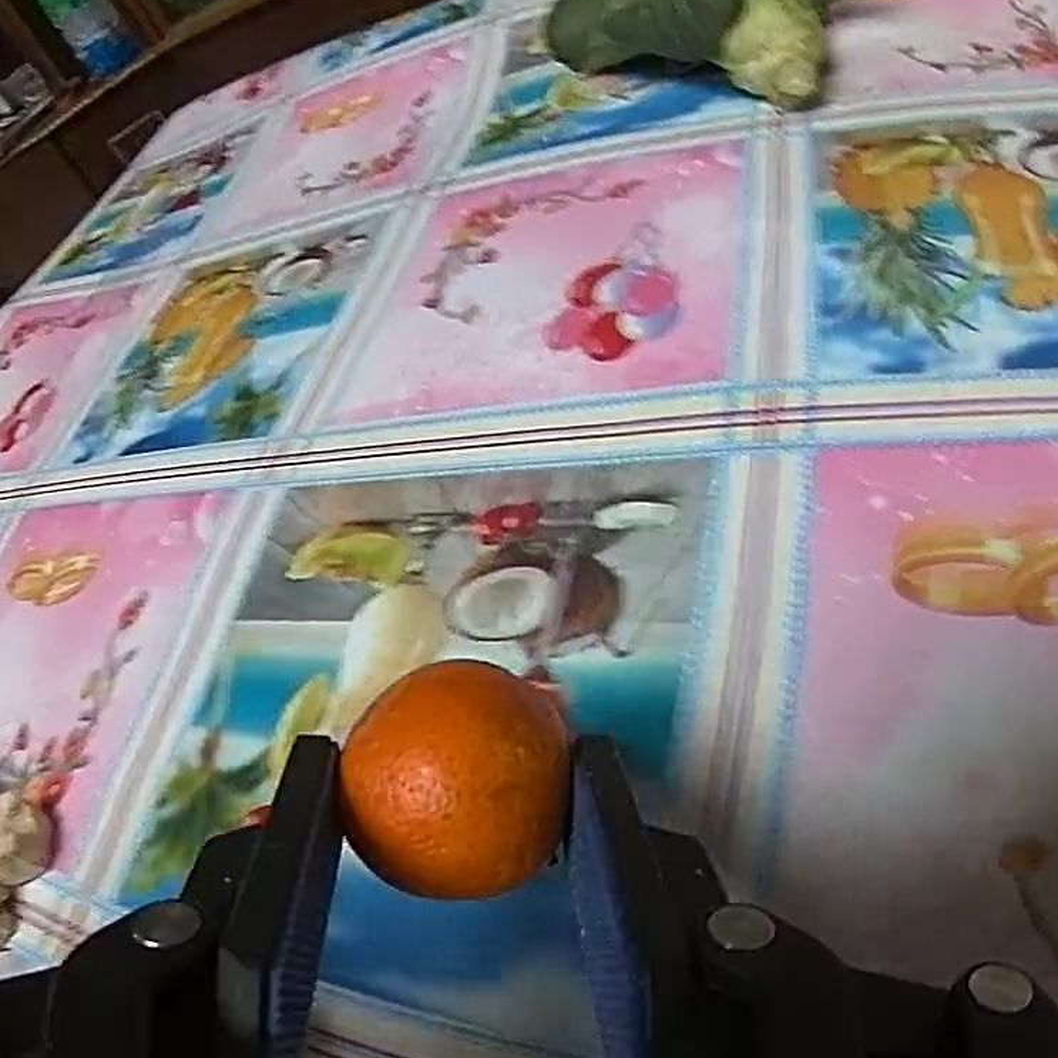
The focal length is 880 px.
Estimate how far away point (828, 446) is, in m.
0.177
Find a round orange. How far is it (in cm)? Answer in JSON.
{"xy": [452, 771], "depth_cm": 10.4}
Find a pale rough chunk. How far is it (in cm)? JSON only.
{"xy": [9, 847], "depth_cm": 19.5}
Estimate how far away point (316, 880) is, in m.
0.095
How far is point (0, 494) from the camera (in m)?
0.347
